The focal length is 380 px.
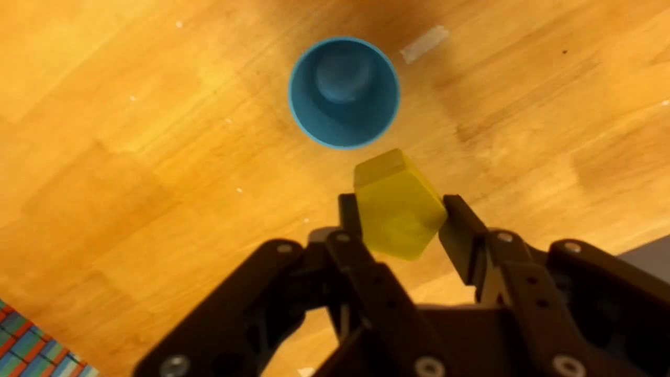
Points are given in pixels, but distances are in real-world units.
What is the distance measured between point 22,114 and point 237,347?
18.37 inches

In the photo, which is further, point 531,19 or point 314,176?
point 314,176

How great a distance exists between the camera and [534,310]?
3.44 inches

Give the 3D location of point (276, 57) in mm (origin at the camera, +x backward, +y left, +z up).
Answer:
(-375, 59, 129)

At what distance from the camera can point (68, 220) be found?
0.468 m

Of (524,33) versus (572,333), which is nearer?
(572,333)

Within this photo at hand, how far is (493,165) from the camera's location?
0.395m

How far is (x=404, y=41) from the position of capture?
13.63 inches

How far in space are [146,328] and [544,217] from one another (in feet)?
1.776

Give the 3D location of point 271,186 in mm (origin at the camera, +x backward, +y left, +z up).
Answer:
(-440, 74, 4)

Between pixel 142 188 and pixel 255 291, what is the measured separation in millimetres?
406

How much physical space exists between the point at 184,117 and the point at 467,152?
0.297m

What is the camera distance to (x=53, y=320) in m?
0.545

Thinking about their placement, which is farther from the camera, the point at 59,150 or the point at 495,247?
the point at 59,150

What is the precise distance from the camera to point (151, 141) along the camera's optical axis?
41.9 cm

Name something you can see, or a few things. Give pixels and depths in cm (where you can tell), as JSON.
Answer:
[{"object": "small pale tape strip", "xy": [424, 44], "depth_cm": 34.7}, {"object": "cup", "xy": [340, 123]}]

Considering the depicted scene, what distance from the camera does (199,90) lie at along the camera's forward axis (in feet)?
1.287

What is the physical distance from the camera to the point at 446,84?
362 millimetres
